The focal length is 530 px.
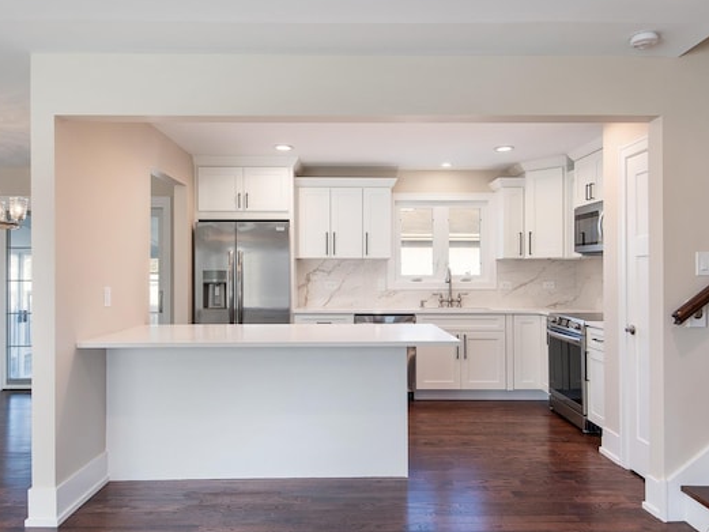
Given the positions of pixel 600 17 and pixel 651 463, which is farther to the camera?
pixel 651 463

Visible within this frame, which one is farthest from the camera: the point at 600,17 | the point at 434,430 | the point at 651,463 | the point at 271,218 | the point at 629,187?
the point at 271,218

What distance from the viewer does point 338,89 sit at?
2707 mm

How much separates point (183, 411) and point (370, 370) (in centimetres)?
116

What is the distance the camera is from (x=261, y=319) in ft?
15.4

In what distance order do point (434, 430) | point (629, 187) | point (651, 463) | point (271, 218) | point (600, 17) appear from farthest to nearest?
point (271, 218) → point (434, 430) → point (629, 187) → point (651, 463) → point (600, 17)

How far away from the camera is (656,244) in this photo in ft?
8.90

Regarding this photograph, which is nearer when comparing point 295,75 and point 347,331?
point 295,75

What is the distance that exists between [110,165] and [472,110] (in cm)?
215

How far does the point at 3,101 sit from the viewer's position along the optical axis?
336 centimetres

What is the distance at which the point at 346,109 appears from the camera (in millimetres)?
2706

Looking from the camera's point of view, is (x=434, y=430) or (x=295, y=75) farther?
(x=434, y=430)

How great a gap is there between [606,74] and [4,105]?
3.63m

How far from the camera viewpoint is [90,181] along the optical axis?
2964 millimetres

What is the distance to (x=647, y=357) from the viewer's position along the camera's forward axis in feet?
10.2

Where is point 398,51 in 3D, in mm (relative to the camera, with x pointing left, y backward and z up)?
(-217, -2649, 1071)

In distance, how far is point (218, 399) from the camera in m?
3.18

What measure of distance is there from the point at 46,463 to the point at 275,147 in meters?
2.90

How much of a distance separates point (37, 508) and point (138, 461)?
2.03 feet

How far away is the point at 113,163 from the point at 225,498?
2.08 meters

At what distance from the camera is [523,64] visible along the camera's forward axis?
107 inches

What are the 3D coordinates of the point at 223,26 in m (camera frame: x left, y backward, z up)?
(0.59, -2.42, 1.09)

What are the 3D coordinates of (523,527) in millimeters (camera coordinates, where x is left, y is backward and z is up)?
(-829, -2603, -1285)
